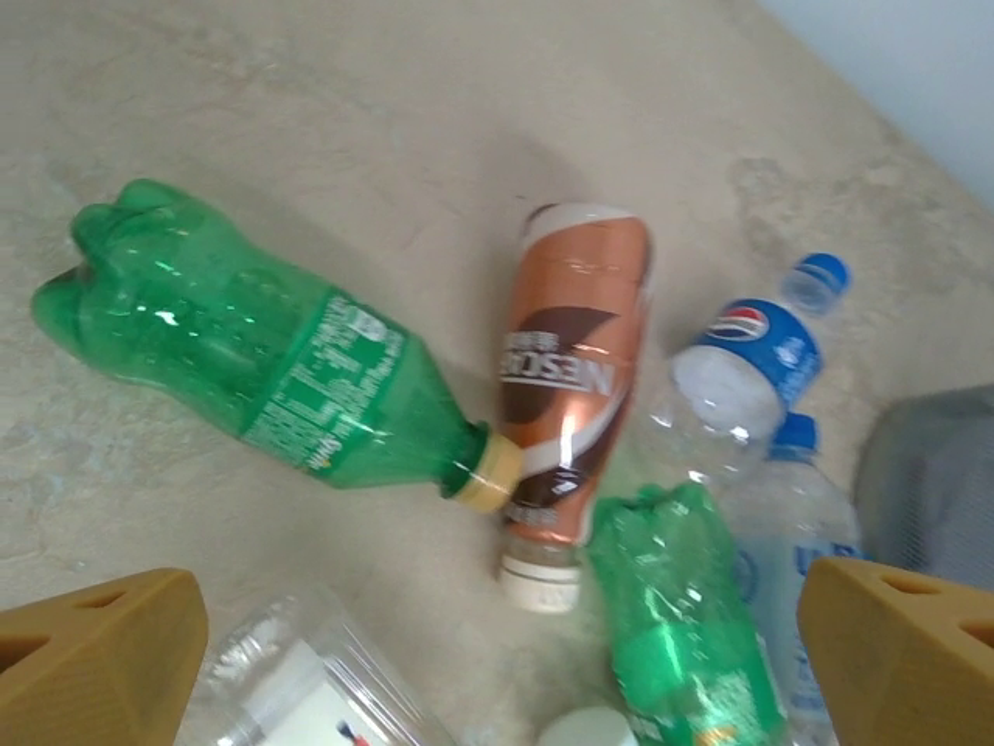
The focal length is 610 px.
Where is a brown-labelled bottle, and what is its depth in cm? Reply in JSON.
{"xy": [567, 389], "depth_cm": 23.2}
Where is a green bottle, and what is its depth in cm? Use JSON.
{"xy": [249, 373], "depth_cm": 17.7}
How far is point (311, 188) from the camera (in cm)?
25.3
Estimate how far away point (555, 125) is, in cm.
31.9
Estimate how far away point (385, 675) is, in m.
0.18
